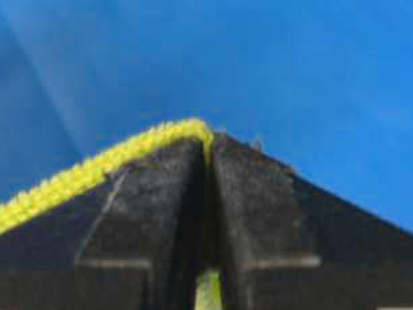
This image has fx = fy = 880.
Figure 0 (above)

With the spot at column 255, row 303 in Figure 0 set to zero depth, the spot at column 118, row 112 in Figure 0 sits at 24.5 centimeters.
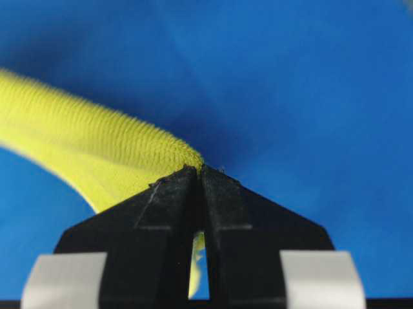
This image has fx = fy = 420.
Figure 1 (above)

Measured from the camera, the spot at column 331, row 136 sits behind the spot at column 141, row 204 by 20.7 centimeters.
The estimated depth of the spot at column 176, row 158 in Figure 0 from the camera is 13.3 centimeters.
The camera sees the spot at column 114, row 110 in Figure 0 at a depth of 33.4 centimeters.
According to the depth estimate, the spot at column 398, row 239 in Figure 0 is 9.6 centimeters from the camera.
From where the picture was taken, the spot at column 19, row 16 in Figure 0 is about 34.5 centimeters away.
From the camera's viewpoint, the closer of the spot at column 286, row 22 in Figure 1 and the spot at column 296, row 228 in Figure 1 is the spot at column 296, row 228 in Figure 1.
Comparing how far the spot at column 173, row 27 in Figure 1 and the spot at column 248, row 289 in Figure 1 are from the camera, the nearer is the spot at column 248, row 289 in Figure 1.
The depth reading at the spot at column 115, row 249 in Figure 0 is 9.2 centimeters.
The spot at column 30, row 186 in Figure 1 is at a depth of 30.7 centimeters.
